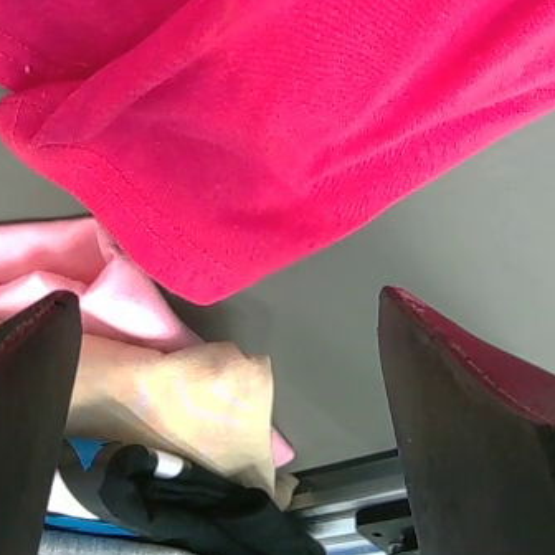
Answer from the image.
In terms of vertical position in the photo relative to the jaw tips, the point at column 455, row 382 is further down.
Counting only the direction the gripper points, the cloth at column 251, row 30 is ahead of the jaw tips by 5.9 centimetres.
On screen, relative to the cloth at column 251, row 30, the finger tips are lower.
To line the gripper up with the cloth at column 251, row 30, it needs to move 0.6 centimetres to the right.
